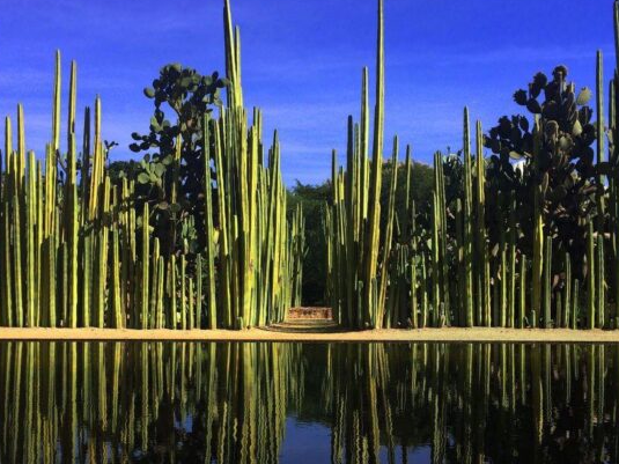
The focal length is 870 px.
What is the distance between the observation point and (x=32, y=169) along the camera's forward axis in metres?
11.9

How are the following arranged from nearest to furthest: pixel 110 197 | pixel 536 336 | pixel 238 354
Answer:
pixel 238 354
pixel 536 336
pixel 110 197

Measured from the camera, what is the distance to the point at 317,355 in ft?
31.2

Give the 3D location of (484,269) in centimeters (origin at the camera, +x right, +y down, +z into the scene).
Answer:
(256, 54, 1270)

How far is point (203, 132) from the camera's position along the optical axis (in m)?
14.4

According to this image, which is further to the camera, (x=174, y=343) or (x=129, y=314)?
(x=129, y=314)

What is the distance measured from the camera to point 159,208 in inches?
554

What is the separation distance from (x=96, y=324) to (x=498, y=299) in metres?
5.85

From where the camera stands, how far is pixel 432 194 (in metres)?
13.4

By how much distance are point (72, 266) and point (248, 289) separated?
8.17 feet

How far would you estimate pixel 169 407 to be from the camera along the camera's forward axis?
19.1ft

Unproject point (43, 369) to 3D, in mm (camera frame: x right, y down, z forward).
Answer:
(-2411, 1248, 7868)

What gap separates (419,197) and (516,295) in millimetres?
16390

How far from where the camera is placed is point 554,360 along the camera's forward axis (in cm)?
890

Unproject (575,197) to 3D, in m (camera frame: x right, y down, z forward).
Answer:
(4.17, -0.54, 13.60)

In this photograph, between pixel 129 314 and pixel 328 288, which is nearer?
pixel 129 314

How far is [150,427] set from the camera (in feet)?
16.9

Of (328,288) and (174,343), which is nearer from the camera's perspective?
(174,343)

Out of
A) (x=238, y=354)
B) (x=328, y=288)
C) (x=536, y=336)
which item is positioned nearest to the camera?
(x=238, y=354)

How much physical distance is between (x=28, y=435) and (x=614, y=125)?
10.6 m

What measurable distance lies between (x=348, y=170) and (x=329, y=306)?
728cm

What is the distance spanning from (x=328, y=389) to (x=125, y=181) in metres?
7.29

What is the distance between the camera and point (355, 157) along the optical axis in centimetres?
1231
